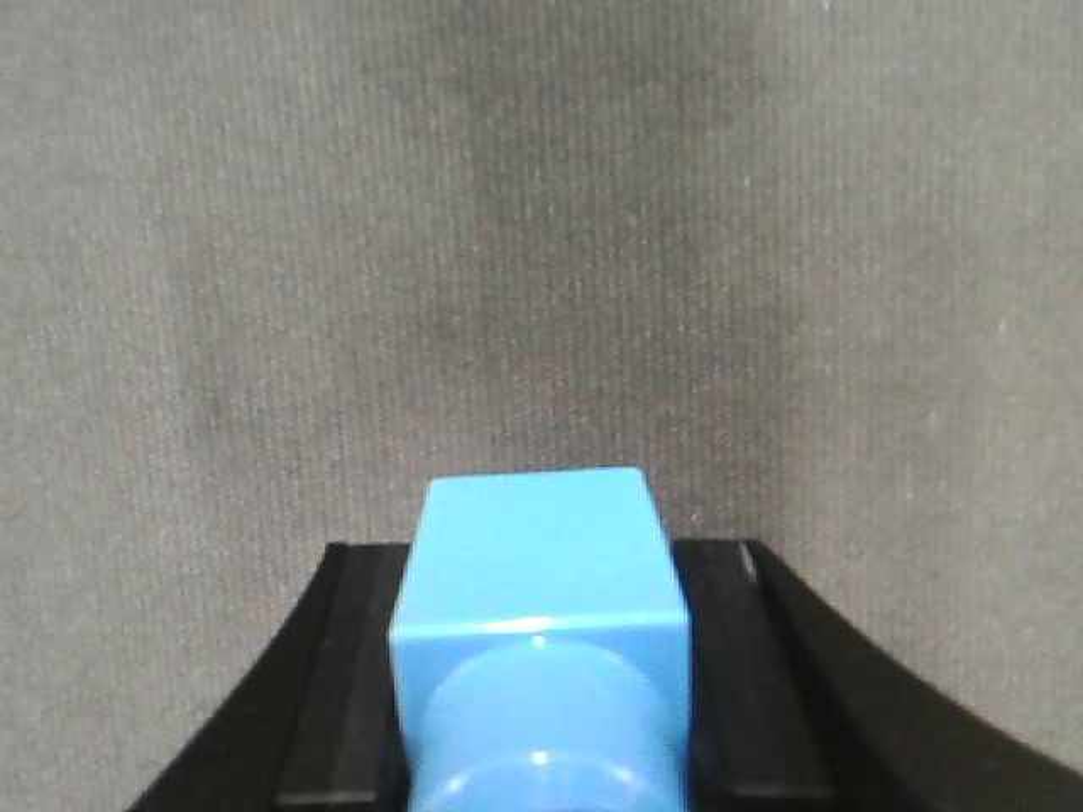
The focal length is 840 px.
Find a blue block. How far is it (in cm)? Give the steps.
Pixel: (538, 633)
Endpoints: (390, 640), (687, 640)
Size in the image = 687 - 390 = 297 px
Actual size ≈ 2.9 cm
Distance from the camera = focal length × actual size / size in the image = 840 × 2.9 / 297 = 8.2 cm
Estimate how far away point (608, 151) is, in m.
0.176
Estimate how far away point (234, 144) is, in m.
0.175
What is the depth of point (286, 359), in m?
0.184
